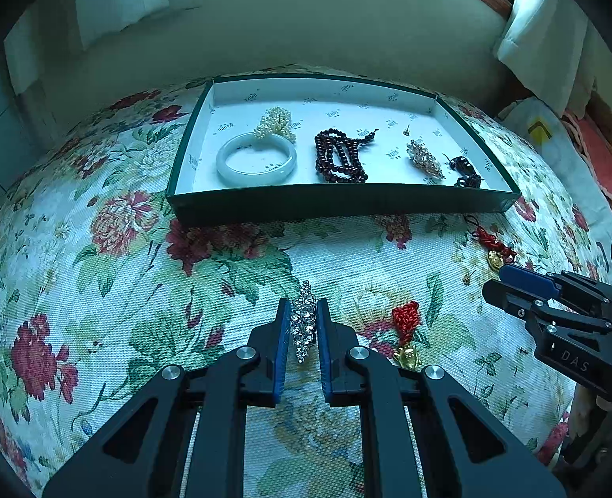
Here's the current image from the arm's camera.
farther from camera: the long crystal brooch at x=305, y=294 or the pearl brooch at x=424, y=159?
pearl brooch

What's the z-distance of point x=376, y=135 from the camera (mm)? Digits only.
244

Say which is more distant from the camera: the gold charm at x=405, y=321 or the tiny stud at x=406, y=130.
tiny stud

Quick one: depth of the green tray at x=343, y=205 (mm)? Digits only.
165

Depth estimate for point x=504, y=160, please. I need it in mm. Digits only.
286

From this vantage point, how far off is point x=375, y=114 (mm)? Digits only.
273

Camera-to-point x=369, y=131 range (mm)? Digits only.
247

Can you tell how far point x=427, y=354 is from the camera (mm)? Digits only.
131

